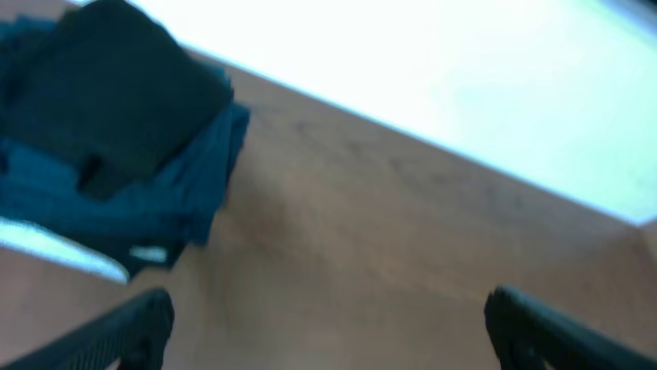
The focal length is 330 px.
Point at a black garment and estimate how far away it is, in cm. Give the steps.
Location: (110, 98)
Edges: (29, 35), (169, 158)
Size in the image = √((169 - 29)² + (158 - 35)²) = 186 px
True size ≈ 19.4 cm
Depth = focal length × true size / size in the image = 330 × 19.4 / 186 = 34.4 cm
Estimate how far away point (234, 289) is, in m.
0.424
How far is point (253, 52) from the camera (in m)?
0.624
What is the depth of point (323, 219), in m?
0.532
